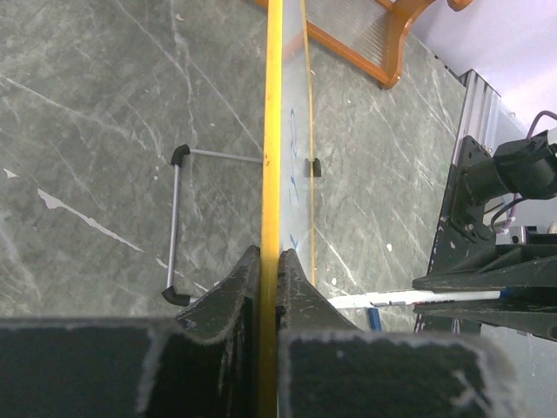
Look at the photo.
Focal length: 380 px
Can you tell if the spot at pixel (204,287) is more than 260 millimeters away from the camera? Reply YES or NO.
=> YES
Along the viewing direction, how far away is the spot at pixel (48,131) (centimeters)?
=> 33.8 centimeters
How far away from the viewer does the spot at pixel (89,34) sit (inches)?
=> 15.1 inches
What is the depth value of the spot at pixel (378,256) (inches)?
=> 19.0 inches
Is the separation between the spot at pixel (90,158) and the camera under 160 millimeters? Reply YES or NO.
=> NO
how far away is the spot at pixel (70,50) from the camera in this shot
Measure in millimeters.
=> 369 millimeters
